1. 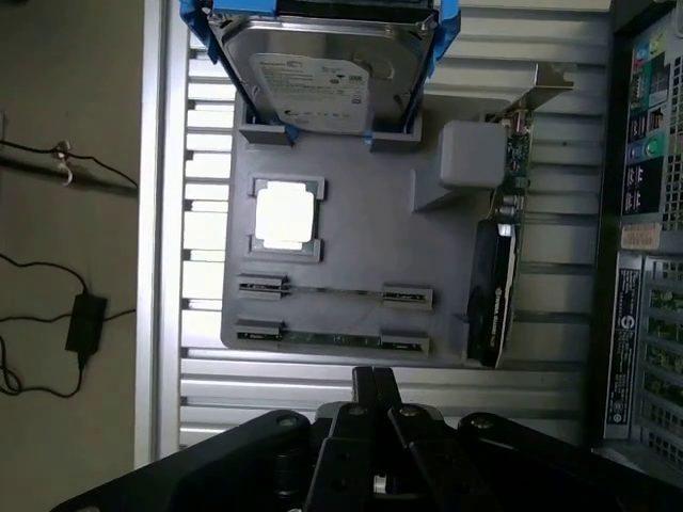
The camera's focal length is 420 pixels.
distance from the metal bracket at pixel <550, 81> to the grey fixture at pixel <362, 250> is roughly 169 millimeters
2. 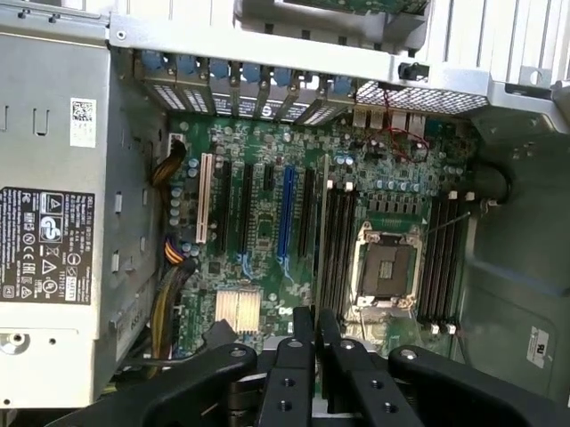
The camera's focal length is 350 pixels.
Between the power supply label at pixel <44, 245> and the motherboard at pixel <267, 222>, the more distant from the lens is the motherboard.
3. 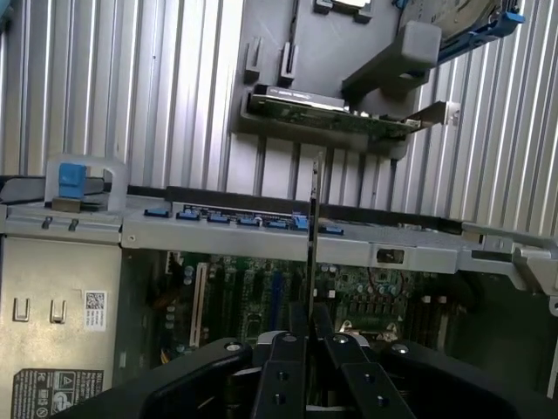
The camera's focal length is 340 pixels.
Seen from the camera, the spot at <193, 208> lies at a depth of 359 millimeters.
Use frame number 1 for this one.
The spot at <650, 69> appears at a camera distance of 285 millimeters.
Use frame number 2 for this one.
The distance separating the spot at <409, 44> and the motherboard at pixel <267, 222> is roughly 248 millimeters.
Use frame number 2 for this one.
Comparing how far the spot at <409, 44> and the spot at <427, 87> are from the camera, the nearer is the spot at <427, 87>.
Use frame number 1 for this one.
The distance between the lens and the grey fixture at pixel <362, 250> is 326 millimeters.
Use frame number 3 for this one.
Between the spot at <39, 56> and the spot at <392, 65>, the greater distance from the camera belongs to the spot at <39, 56>.
